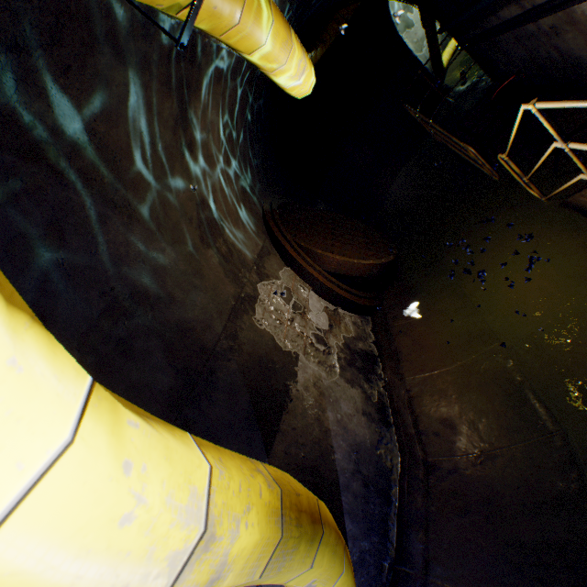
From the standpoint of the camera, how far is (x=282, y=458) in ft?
8.70

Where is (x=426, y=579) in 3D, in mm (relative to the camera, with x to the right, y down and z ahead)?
(1232, 2656, 2729)

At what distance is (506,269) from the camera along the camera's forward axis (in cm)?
457

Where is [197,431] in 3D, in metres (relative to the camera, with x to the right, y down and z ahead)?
(-0.76, 1.09, 2.32)

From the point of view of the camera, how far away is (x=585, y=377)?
9.82 ft

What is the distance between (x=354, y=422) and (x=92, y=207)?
3.15 m

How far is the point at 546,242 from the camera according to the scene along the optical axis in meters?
4.25

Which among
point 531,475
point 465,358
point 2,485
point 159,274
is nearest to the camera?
point 2,485

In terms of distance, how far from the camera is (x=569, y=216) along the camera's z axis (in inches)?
159

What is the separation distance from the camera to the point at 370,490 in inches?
118

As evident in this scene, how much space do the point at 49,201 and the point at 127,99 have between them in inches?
35.7

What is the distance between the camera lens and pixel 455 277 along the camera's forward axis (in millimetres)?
5418

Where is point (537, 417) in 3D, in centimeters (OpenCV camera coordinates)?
(251, 128, 303)

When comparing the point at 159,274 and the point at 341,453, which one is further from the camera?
the point at 341,453

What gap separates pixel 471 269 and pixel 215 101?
479 centimetres

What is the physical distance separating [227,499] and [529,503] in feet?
10.6

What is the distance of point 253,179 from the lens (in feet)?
17.5

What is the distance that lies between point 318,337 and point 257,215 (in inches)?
92.6

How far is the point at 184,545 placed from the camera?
73cm

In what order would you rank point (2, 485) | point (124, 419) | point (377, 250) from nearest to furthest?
point (2, 485) → point (124, 419) → point (377, 250)

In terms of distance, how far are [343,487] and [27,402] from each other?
3.08m

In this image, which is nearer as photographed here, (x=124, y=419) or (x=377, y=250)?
(x=124, y=419)

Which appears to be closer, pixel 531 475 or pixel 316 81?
pixel 531 475
